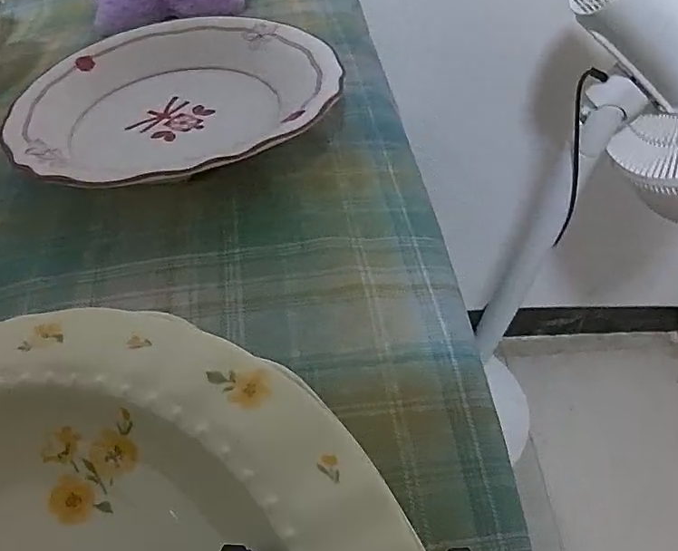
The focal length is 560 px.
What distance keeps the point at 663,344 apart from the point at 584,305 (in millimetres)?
272

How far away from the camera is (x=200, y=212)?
0.25 m

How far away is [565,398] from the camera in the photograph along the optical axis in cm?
102.9

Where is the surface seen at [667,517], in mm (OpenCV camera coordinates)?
(641, 427, 865)

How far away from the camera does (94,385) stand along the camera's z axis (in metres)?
0.14

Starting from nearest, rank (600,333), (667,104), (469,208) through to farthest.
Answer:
(667,104) < (469,208) < (600,333)

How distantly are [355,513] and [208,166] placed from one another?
0.515 ft

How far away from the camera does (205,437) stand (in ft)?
0.41

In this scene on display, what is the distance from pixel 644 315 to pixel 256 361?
1.18 m

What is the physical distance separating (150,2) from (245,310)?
30.8 cm

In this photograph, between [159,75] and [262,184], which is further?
[159,75]

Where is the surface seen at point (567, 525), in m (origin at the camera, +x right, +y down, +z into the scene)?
(0.413, 0.424, 0.859)

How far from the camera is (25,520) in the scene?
0.13m

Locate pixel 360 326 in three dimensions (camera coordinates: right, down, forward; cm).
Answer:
(0.8, 1.9, 20.8)

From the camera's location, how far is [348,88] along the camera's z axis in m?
0.33

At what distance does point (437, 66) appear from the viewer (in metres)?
0.64

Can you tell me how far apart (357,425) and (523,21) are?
584 millimetres

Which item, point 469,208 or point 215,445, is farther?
point 469,208

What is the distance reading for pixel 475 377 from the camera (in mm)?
195

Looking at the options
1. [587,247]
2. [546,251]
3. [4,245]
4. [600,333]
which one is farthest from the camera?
[600,333]

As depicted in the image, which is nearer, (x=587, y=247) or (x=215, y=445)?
(x=215, y=445)

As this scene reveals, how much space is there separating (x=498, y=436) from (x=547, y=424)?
0.91 metres

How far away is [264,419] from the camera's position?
12.7 cm
